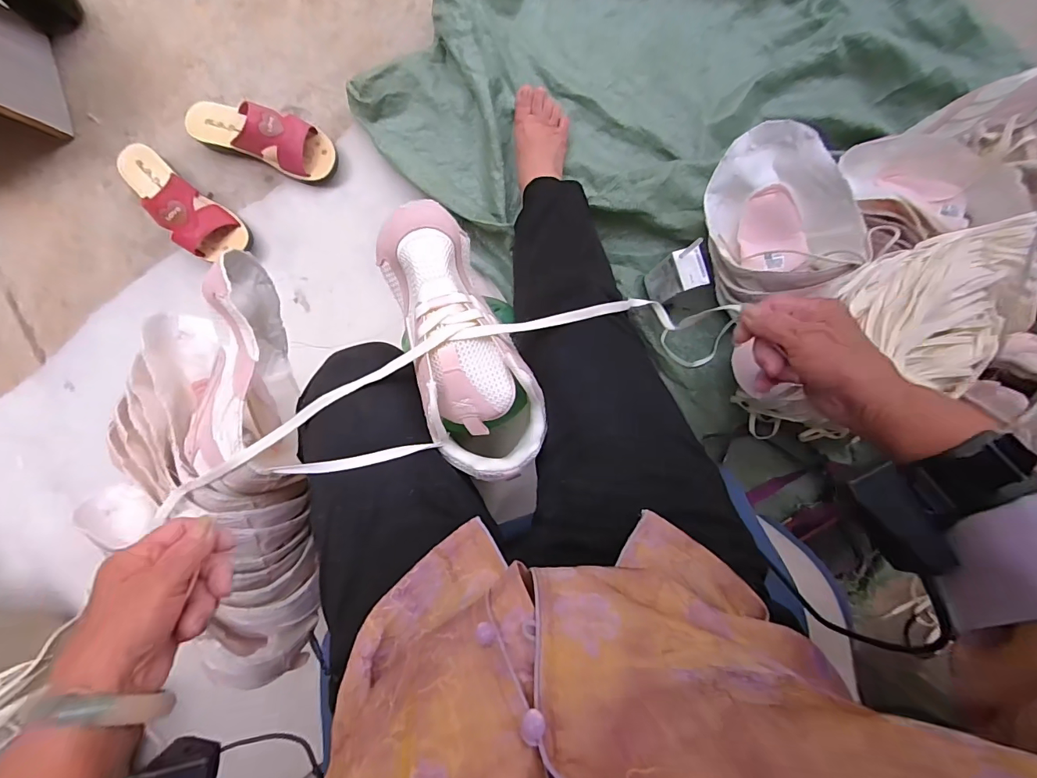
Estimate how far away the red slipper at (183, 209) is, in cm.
67.5
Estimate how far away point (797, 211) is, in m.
0.564
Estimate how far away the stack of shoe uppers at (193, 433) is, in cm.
43.8
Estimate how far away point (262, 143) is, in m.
0.629
